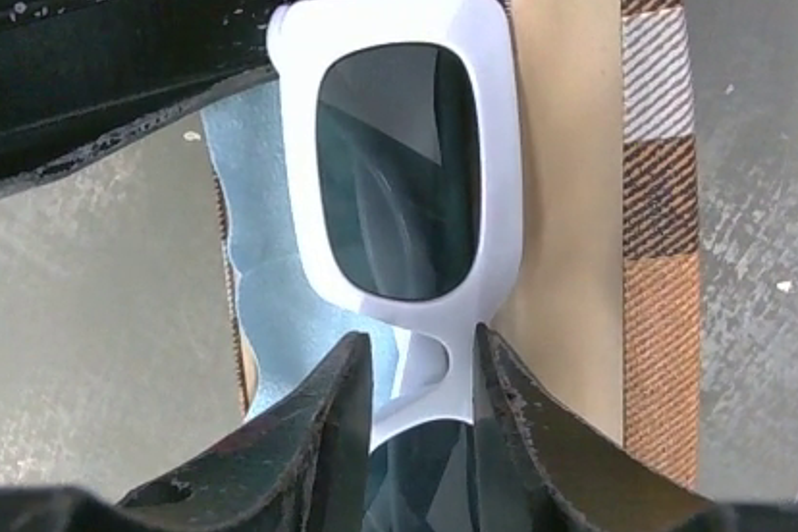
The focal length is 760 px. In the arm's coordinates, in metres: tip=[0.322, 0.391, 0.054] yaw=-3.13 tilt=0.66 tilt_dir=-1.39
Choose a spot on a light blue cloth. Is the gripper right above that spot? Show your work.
Light blue cloth: pixel (290, 326)
Going straight down, the gripper lands at: (423, 340)
Error right in the image ≈ -0.027 m
Error up in the image ≈ 0.002 m
Image right, in the arm's axes = (cos(yaw), sin(yaw)) = (cos(-3.13), sin(-3.13)) = (-1.000, -0.012)
Image up, in the arm's axes = (-sin(yaw), cos(yaw)) = (0.012, -1.000)
Move = error right × image right + error up × image up = -0.027 × (-1.000, -0.012) + 0.002 × (0.012, -1.000) = (0.027, -0.002) m
Target = tip + move = (0.322, 0.391) + (0.027, -0.002) = (0.349, 0.389) m
Length of the move = √(0.027² + (-0.002)²) = 0.027 m
Lined up (within 0.02 m)? 0.027 ≥ 0.02, so no
